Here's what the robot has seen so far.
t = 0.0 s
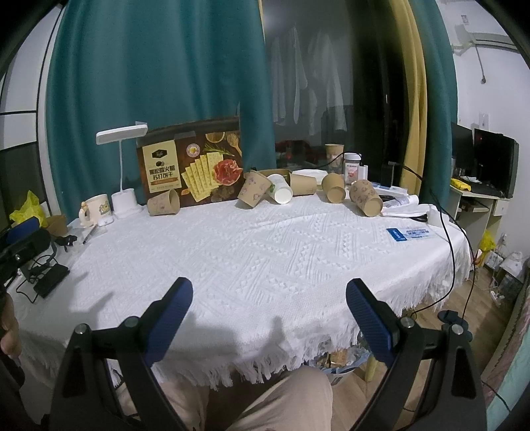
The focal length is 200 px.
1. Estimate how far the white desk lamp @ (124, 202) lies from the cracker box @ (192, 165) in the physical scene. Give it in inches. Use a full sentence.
The distance from the cracker box @ (192, 165) to the white desk lamp @ (124, 202) is 11.2 inches.
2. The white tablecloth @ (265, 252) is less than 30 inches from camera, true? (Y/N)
Y
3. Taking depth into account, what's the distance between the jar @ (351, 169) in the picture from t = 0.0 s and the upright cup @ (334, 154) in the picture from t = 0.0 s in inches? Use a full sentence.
A straight line from the jar @ (351, 169) in the picture from t = 0.0 s to the upright cup @ (334, 154) in the picture from t = 0.0 s would be 3.8 inches long.
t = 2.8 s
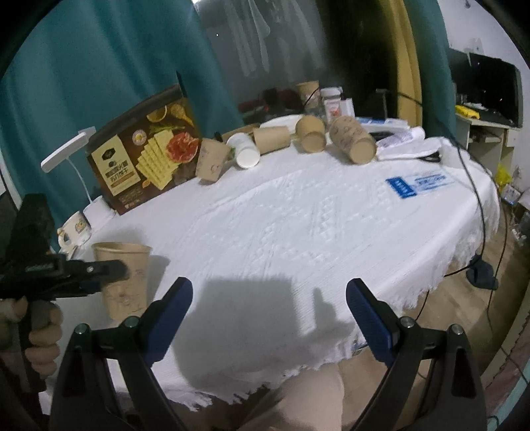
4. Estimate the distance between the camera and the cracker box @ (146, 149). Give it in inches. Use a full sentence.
Seen from the camera, the cracker box @ (146, 149) lies at a depth of 17.4 inches.
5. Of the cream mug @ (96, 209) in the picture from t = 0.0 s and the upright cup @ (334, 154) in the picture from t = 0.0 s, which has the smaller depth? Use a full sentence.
Checking the cream mug @ (96, 209) in the picture from t = 0.0 s against the upright cup @ (334, 154) in the picture from t = 0.0 s, the one with less depth is the cream mug.
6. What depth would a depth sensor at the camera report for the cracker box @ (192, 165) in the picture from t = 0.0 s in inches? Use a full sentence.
The cracker box @ (192, 165) in the picture from t = 0.0 s is at a depth of 22.6 inches.
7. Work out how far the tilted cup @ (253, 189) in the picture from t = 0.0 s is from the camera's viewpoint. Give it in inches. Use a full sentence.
The range from the camera to the tilted cup @ (253, 189) in the picture from t = 0.0 s is 21.1 inches.
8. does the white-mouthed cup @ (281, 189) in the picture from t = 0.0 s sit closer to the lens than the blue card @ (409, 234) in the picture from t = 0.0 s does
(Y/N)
N
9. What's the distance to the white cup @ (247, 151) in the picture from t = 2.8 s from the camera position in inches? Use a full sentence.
Looking through the camera, the white cup @ (247, 151) in the picture from t = 2.8 s is about 17.0 inches away.
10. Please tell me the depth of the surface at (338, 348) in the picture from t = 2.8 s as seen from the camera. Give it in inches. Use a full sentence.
The surface at (338, 348) in the picture from t = 2.8 s appears at a camera distance of 6.3 inches.
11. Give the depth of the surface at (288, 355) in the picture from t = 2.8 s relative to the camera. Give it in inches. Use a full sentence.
Measured from the camera, the surface at (288, 355) in the picture from t = 2.8 s is 5.8 inches away.
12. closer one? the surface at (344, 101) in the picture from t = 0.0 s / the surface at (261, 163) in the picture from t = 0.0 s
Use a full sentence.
Out of the surface at (344, 101) in the picture from t = 0.0 s and the surface at (261, 163) in the picture from t = 0.0 s, closest to the camera is the surface at (261, 163) in the picture from t = 0.0 s.
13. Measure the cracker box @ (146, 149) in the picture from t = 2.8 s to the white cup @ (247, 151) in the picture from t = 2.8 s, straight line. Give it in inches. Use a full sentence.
The distance from the cracker box @ (146, 149) in the picture from t = 2.8 s to the white cup @ (247, 151) in the picture from t = 2.8 s is 10.9 inches.
